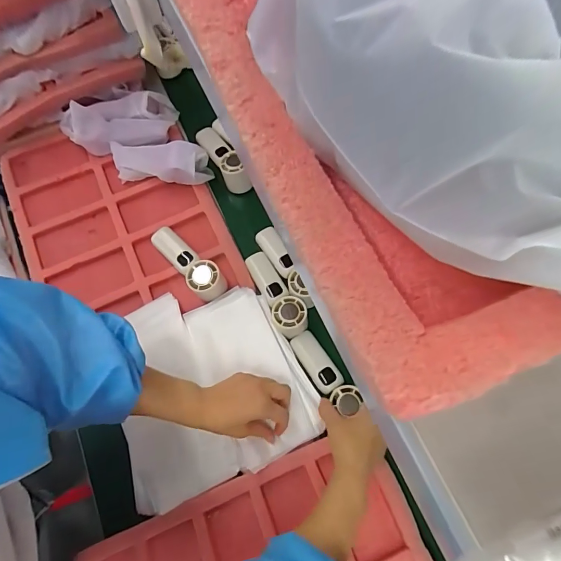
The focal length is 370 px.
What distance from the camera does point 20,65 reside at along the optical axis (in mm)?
610

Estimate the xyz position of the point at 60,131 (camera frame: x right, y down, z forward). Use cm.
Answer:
(-42.0, -28.4, 70.2)

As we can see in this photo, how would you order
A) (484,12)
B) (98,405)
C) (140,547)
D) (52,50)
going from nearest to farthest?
(484,12) → (98,405) → (140,547) → (52,50)

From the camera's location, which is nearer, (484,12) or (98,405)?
(484,12)

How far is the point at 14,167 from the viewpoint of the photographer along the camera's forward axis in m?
0.697

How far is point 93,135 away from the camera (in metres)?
0.667

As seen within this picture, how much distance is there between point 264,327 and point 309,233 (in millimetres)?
459

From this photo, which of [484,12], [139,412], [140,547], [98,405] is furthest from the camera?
[140,547]

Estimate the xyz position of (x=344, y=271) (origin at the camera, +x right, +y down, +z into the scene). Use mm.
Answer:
(20, -3, 114)

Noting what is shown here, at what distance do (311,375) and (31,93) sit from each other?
26.49 inches

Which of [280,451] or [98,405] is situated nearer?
[98,405]

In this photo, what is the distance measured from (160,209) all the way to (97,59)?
29.4 cm

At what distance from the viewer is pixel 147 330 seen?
1.862ft

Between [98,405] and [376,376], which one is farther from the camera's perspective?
[98,405]

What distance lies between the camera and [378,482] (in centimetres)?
50.1

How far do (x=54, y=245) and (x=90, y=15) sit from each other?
0.389 metres

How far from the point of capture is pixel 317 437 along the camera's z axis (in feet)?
1.720

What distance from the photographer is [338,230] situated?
0.389 feet

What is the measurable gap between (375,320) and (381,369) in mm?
14

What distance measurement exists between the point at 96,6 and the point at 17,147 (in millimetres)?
298

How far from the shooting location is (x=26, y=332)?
1.013 ft

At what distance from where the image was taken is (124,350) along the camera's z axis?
384mm

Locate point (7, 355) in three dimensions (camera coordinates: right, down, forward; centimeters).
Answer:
(-22.5, 6.1, 30.3)
